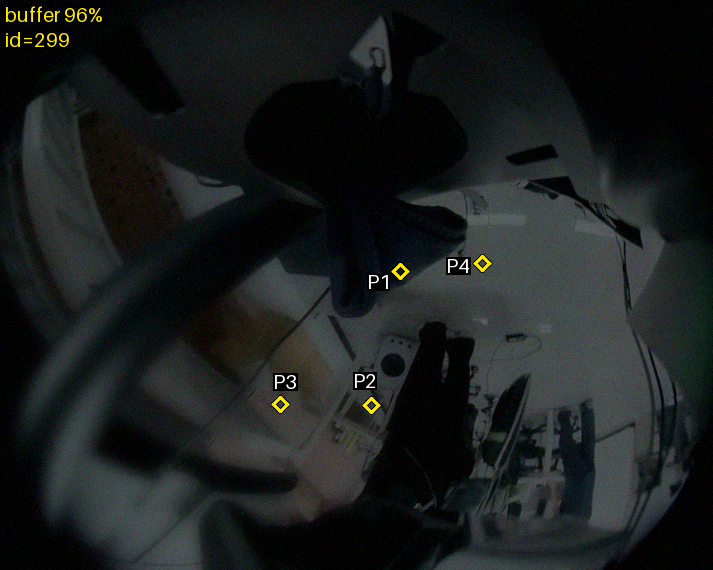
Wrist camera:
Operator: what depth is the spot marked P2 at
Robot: 277.3 centimetres
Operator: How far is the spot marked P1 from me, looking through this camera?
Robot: 10.0 centimetres
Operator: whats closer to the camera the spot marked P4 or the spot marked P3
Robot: the spot marked P4
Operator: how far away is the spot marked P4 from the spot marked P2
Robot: 311.6 centimetres
